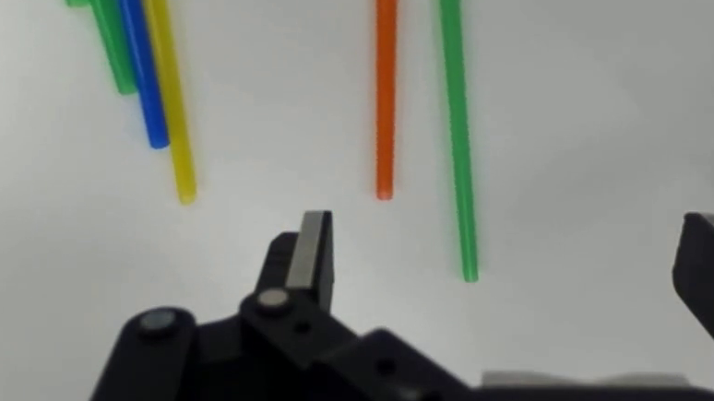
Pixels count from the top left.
I want to know how far the point at <588, 293> is from the yellow straw at <157, 10>. In cm, please. Roughly is fine.
27

I want to know how far the point at <43, 187> is from the point at <531, 52>. In cm, please. Roughly is fine.
22

I want to know how far the point at <402, 95> is from the point at <592, 215>. In cm, please. Roughly is fine.
13

I want to know how far the point at <442, 323> is from the point at <358, 262>. In cm, please. Roughly is fine.
7

For my depth test, please say which of the point at <531, 52> and the point at <442, 323> is the farther object.
point at <442, 323>

So how far away from us is the point at <588, 293> in this picture in cm? Roughly is fine.
36

The yellow straw at <157, 10> and the point at <43, 187>: which one is nearer to the camera?
yellow straw at <157, 10>

